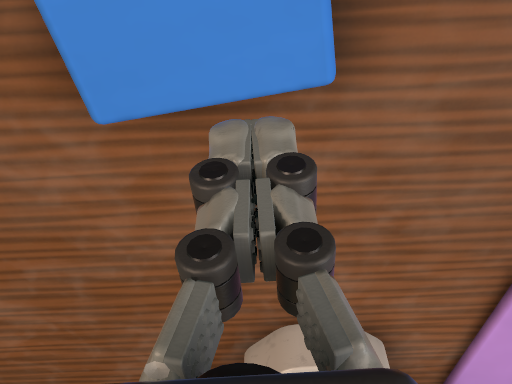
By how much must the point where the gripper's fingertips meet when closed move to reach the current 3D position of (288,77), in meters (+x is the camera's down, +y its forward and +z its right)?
(-0.051, 0.100, 0.017)

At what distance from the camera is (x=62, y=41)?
8.48 inches

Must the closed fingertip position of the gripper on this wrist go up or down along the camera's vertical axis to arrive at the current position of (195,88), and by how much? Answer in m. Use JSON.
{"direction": "up", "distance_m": 0.046}

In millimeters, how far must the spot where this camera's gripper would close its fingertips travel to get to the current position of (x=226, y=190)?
23

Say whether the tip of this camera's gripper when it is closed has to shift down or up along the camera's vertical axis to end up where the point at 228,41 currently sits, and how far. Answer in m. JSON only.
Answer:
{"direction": "up", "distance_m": 0.065}

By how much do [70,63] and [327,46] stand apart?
0.126 m

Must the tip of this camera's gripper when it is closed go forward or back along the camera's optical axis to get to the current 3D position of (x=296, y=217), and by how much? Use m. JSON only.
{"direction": "back", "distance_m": 0.028}

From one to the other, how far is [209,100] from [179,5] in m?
0.050

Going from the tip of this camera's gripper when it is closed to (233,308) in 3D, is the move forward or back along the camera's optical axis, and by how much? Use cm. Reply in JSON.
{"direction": "back", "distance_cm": 2.9}

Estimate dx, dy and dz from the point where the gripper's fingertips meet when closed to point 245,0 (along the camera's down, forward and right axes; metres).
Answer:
(-0.080, 0.075, -0.004)

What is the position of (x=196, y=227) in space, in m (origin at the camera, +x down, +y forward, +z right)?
(0.009, 0.109, -0.014)

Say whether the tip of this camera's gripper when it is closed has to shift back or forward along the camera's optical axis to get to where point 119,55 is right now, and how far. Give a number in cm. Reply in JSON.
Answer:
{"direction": "forward", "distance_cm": 9.0}

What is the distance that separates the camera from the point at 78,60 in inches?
8.73

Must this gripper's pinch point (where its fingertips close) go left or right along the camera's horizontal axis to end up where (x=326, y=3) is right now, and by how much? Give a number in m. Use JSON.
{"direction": "right", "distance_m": 0.033}

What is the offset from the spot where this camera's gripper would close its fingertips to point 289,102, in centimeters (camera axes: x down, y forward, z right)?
(-4.8, 14.8, 2.1)

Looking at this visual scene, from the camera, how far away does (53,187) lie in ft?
1.041

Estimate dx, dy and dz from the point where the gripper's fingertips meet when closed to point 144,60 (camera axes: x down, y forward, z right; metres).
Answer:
(-0.057, 0.092, -0.054)

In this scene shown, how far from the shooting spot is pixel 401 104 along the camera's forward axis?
0.922 ft

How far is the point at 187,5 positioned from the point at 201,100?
0.049 meters

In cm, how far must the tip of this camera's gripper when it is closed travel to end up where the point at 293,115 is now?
16.1
